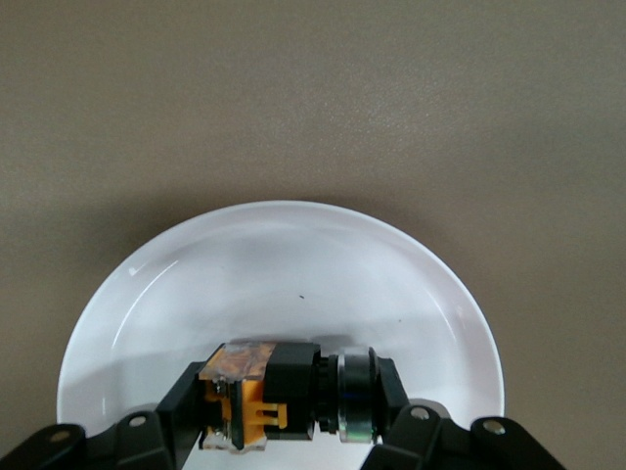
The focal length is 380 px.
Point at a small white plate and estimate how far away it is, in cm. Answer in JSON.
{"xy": [325, 274], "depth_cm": 16.4}
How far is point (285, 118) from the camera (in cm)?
15.7
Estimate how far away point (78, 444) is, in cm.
10.1
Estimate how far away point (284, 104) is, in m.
0.156
